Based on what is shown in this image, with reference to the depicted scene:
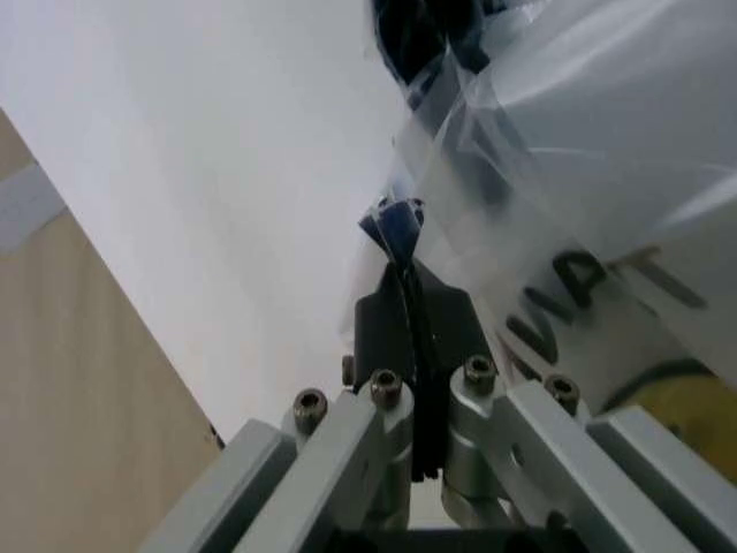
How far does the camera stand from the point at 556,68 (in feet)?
0.47

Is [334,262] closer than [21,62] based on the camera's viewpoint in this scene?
Yes

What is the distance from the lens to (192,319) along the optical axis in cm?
58.9

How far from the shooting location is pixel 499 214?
17.6cm

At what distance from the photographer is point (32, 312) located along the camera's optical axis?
161.9 cm

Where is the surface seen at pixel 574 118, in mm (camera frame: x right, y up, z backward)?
(83, 47, -146)

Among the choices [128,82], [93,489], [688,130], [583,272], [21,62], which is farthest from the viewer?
[93,489]

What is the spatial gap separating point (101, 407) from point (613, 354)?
6.837 ft

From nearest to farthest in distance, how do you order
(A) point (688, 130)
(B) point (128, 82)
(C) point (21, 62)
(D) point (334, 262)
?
(A) point (688, 130), (D) point (334, 262), (B) point (128, 82), (C) point (21, 62)

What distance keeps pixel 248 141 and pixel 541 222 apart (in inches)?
9.79

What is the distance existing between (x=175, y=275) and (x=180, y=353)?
195 mm

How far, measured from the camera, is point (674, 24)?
0.12 meters

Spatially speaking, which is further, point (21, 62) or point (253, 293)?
point (21, 62)

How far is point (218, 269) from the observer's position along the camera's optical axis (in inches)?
18.08

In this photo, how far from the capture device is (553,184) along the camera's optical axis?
0.519ft

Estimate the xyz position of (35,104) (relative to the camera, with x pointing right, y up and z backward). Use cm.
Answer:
(-53.6, 21.3, -60.4)

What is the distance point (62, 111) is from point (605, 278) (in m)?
0.70

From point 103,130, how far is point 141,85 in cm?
15.2

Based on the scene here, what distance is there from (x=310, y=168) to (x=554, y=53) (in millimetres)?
187

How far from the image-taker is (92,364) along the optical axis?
171.5 cm

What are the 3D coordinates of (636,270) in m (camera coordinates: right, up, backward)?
(0.113, 0.003, -0.153)

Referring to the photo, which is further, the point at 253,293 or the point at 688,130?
the point at 253,293

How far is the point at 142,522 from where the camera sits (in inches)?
67.82
